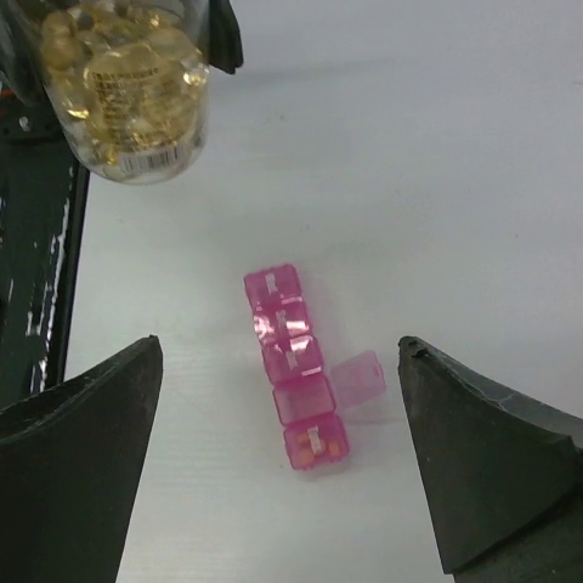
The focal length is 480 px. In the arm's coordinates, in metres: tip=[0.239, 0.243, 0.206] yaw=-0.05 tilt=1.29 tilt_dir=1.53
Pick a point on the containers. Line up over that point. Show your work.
Containers: at (292, 364)
Spot straight below the gripper: (296, 422)
Gap right in the image ≈ -0.002 m
Gap up in the image ≈ 0.038 m
Image right, in the arm's axes = (cos(yaw), sin(yaw)) = (cos(-0.05), sin(-0.05)) = (0.999, -0.050)
Image up, in the arm's axes = (-sin(yaw), cos(yaw)) = (0.050, 0.999)
Move = gap right × image right + gap up × image up = -0.002 × (0.999, -0.050) + 0.038 × (0.050, 0.999) = (0.000, 0.038) m
New position = tip + move = (0.239, 0.243) + (0.000, 0.038) = (0.239, 0.281) m
Distance to move = √(0.000² + 0.038²) = 0.038 m
Lined up before moving (within 0.02 m)? 0.038 ≥ 0.02, so no
